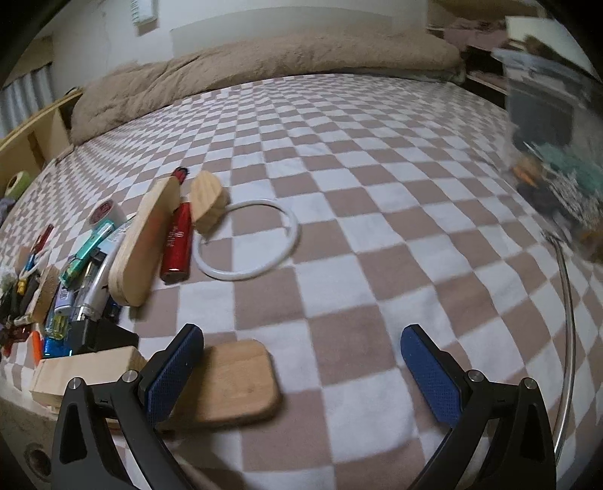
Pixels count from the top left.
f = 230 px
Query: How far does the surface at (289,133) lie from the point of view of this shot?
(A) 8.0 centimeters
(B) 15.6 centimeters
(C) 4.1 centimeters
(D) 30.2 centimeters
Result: (D) 30.2 centimeters
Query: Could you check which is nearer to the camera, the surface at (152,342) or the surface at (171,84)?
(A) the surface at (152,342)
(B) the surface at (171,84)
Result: (A) the surface at (152,342)
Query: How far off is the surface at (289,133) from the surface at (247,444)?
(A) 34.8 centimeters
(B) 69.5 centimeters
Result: (A) 34.8 centimeters
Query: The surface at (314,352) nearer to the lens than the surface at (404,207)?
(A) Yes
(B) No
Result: (A) Yes
